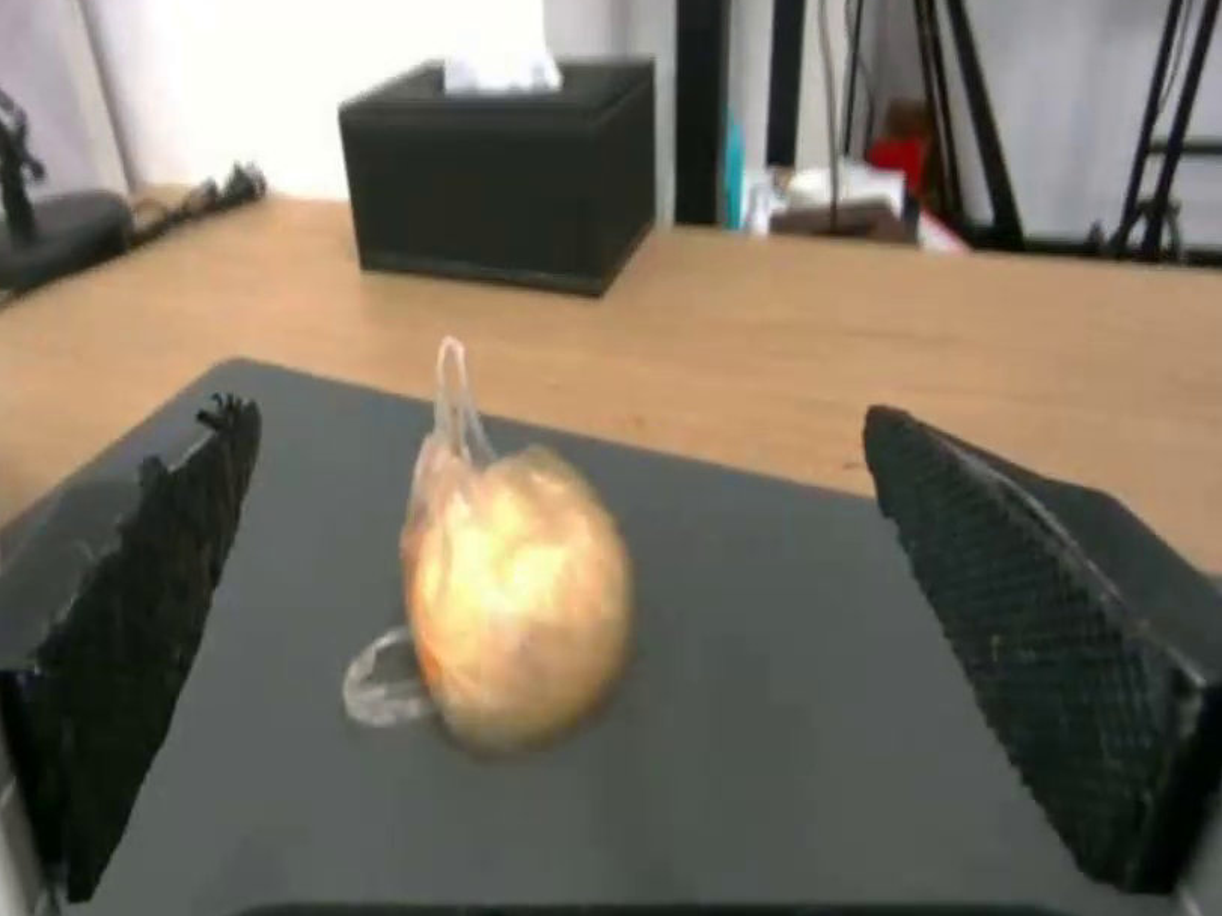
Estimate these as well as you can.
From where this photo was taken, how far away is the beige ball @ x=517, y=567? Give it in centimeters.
23.3

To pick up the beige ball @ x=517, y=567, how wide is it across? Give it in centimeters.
7.4

